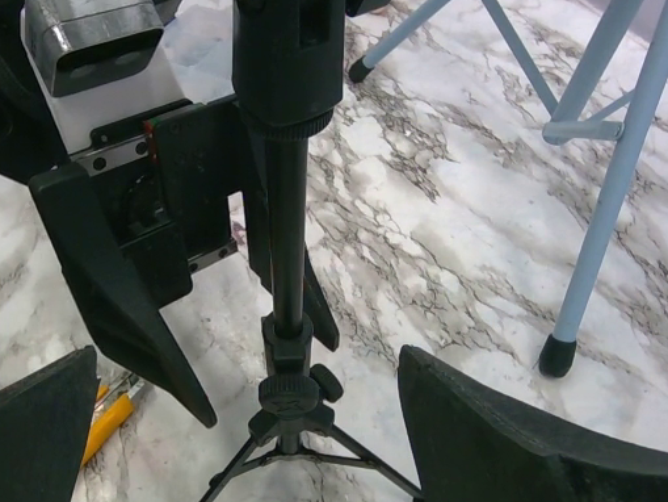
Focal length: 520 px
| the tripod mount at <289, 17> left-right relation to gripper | right |
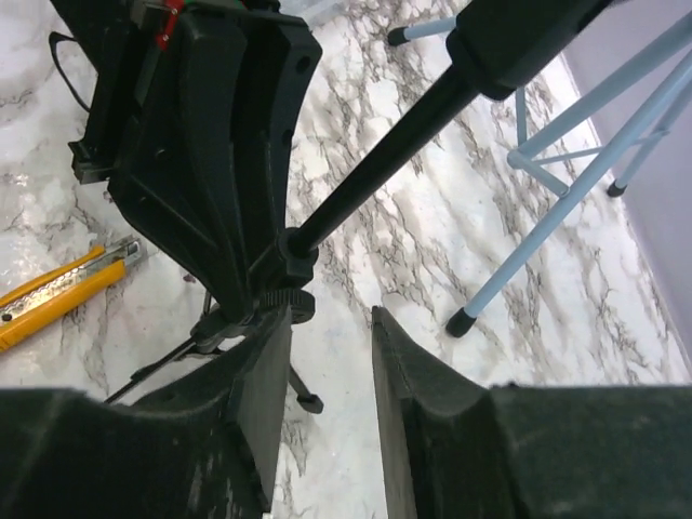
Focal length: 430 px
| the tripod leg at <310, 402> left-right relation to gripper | left |
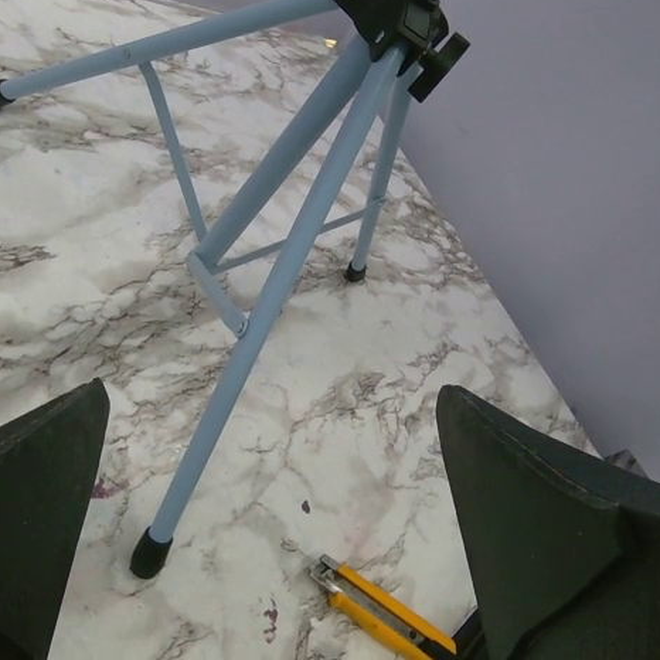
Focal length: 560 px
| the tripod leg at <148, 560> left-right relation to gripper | left |
